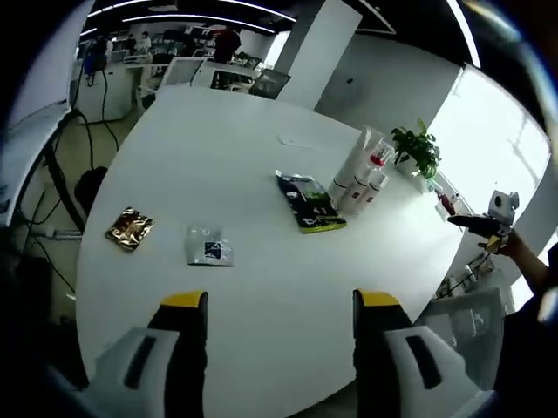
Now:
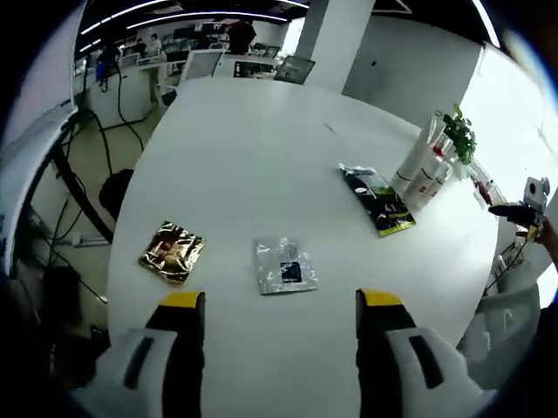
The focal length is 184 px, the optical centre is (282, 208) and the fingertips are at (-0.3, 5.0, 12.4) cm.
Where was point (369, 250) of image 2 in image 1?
[289, 244]
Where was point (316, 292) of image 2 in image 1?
[231, 268]
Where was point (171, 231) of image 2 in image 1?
[131, 214]
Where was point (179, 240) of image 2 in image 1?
[136, 221]
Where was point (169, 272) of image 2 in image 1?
[126, 242]
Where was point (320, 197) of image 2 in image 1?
[251, 197]
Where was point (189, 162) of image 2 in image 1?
[153, 163]
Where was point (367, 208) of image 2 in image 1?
[294, 209]
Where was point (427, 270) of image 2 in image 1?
[354, 267]
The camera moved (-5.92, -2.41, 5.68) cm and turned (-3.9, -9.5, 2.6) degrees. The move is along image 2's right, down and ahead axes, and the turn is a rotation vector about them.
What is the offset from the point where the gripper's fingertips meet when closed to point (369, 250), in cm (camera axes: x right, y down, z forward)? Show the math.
Same point in image 1: (289, 244)
Lens distortion: too large to triangulate
Estimated depth ≈ 22.7 cm
Right of the camera ≈ 11.9 cm
Down from the camera ≈ 5.7 cm
Offset = (right, down, depth) − fingertips = (11.9, 5.7, 22.7) − (-0.3, 5.0, 12.4) = (12.2, 0.7, 10.3) cm
Would the fingertips close on that exact spot? no
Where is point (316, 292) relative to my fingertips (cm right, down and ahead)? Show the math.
Same point in image 1: (231, 268)
Lens distortion: too large to triangulate
Estimated depth ≈ 17.8 cm
Right of the camera ≈ 3.7 cm
Down from the camera ≈ 8.8 cm
Offset = (right, down, depth) − fingertips = (3.7, 8.8, 17.8) − (-0.3, 5.0, 12.4) = (4.0, 3.8, 5.4) cm
Would the fingertips close on that exact spot? no
